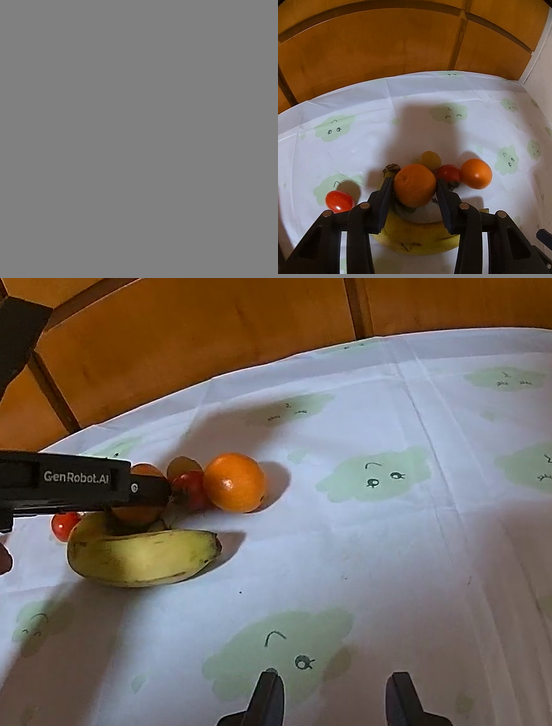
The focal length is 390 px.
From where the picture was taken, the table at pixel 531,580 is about 14.2cm away.
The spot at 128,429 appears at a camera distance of 39.4cm.
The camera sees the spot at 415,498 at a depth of 20.0cm.
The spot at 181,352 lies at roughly 42.0cm from the camera.
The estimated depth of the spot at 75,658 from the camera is 19.0cm.
